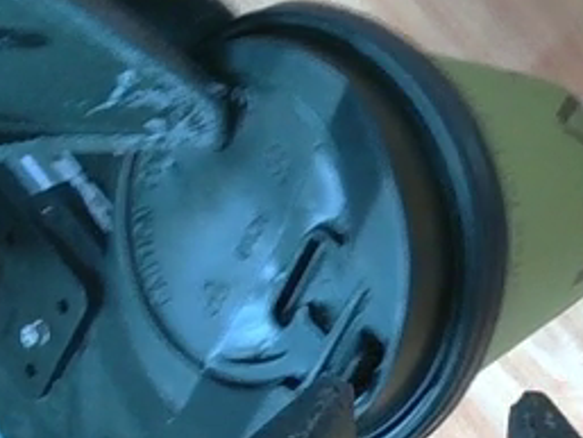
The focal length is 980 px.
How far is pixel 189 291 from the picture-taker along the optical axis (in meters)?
0.198

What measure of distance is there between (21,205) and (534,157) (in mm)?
278

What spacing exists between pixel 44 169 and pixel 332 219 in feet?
0.917

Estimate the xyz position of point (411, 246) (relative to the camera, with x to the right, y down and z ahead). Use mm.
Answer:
(20, 5, 160)

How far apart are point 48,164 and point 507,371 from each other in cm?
22.5

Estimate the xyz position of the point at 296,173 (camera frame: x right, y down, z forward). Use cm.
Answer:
(0.2, -0.8, 17.7)

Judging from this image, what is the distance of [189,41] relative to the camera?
19.7 cm

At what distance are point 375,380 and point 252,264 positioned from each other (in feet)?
0.113

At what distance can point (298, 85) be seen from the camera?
17.4 centimetres

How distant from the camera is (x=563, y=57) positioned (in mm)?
265

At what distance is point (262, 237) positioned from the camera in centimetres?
18.5

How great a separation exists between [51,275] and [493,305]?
287 mm

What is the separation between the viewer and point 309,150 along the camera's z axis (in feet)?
0.570

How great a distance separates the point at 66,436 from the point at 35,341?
0.043 m

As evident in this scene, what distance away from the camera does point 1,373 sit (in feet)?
1.499

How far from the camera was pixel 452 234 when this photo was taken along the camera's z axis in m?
0.164

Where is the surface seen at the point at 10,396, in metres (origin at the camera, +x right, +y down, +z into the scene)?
(-0.121, 0.079, 0.455)

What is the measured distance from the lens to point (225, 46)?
188 millimetres
